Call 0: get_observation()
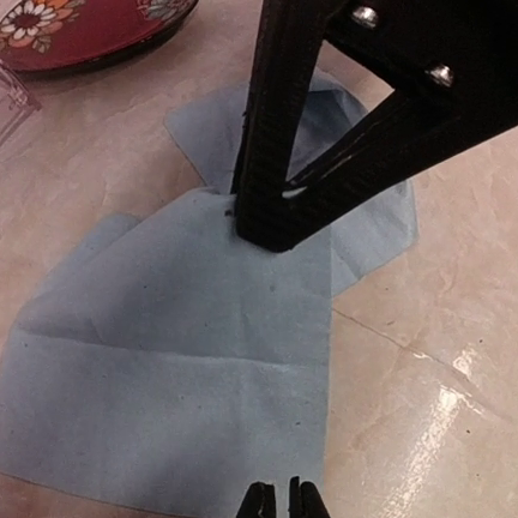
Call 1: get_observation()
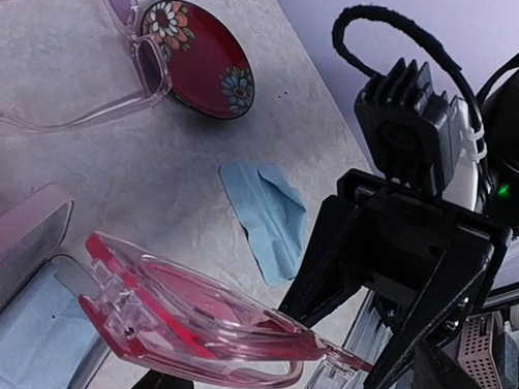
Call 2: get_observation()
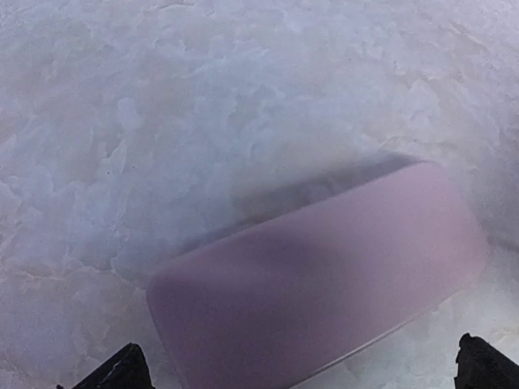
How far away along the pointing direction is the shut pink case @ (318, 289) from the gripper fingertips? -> 0.051 m.
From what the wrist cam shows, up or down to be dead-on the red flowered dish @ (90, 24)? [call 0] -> Up.
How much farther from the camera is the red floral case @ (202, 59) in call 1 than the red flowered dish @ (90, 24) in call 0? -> 0.143 m.
